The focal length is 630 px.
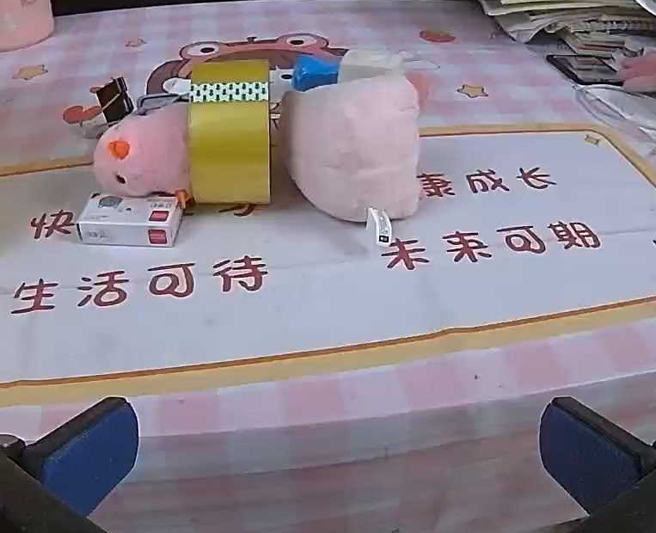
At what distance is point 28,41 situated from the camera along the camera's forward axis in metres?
0.591

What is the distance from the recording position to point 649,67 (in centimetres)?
52.0

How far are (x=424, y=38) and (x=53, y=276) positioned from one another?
0.448 metres

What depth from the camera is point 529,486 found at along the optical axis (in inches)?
12.22

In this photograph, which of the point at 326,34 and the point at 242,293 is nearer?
the point at 242,293

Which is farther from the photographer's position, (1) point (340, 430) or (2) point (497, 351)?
(2) point (497, 351)

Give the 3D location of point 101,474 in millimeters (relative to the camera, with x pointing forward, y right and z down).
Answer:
(113, -43, 40)

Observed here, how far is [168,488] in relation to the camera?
0.265 meters

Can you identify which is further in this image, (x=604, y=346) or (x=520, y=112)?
(x=520, y=112)

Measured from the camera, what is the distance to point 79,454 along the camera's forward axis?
107 millimetres

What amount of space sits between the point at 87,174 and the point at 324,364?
0.219m

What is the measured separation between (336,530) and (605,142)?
0.350 metres

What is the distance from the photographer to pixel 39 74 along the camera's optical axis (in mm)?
534

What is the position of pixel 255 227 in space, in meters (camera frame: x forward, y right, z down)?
(0.361, -0.041, -0.022)

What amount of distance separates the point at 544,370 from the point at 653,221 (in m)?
0.167

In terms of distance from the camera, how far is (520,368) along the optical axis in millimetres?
285

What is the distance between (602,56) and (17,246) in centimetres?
57.3

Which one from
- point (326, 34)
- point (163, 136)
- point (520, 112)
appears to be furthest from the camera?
point (326, 34)

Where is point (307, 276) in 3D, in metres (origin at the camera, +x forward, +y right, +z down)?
(0.330, -0.011, 0.005)

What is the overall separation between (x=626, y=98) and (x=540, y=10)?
139 mm

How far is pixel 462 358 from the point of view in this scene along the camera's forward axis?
290mm

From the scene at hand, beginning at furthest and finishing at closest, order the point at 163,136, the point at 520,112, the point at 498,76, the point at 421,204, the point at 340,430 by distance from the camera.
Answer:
1. the point at 498,76
2. the point at 520,112
3. the point at 421,204
4. the point at 163,136
5. the point at 340,430

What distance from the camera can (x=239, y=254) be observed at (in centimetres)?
34.2
